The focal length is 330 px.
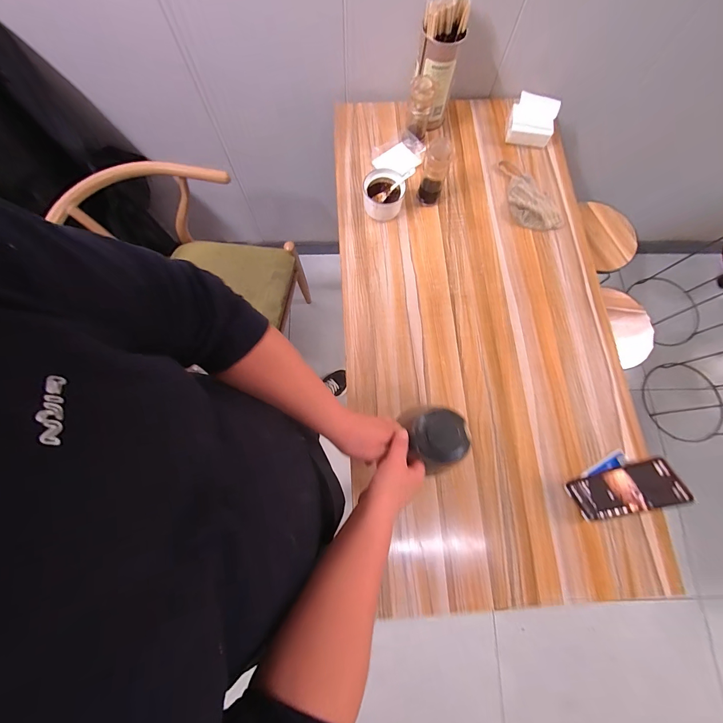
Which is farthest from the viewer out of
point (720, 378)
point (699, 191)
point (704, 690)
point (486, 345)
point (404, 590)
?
point (720, 378)

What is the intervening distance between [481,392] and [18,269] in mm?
669

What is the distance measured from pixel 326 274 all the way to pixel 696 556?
6.584 feet

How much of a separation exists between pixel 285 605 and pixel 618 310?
1216 mm

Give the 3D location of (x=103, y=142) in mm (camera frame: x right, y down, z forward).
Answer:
(-769, -654, 971)

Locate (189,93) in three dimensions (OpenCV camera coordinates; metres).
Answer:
(-0.528, -0.821, 0.998)

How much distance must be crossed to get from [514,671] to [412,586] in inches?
46.57

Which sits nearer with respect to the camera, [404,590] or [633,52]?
[404,590]

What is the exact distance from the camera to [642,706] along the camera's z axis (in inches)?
41.78

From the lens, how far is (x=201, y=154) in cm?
120.4

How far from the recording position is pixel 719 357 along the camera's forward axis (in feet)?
4.823

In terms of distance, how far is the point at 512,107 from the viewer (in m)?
0.814

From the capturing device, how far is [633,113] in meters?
1.107

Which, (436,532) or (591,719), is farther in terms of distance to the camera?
(591,719)

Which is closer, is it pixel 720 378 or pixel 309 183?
pixel 309 183

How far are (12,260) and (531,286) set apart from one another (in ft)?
2.717

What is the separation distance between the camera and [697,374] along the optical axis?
4.864ft

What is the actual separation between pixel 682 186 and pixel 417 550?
1701mm

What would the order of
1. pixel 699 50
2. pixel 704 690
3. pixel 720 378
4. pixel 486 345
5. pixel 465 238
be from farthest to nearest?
pixel 720 378 → pixel 704 690 → pixel 699 50 → pixel 465 238 → pixel 486 345

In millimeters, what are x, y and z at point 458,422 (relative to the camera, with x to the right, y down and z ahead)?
(143, 90, 480)

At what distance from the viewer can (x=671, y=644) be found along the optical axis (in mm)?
1169

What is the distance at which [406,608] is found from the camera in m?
0.553

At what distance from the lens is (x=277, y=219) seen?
4.720ft
